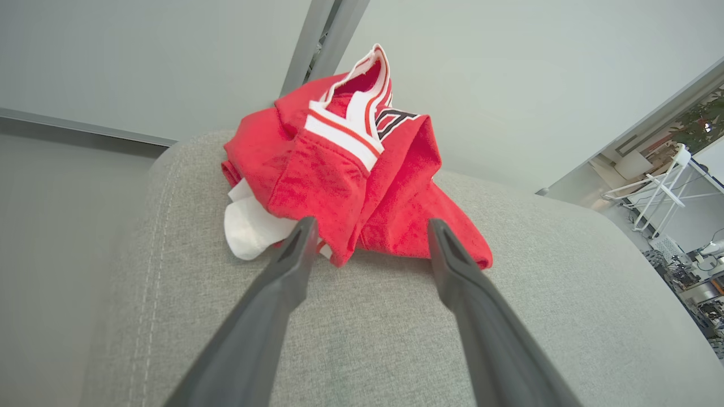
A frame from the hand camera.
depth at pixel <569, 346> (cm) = 27.1
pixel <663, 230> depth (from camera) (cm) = 242.1
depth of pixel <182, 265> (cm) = 17.7
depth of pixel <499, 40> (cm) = 53.5
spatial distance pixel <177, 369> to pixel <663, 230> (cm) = 368.6
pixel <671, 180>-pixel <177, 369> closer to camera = pixel <177, 369>
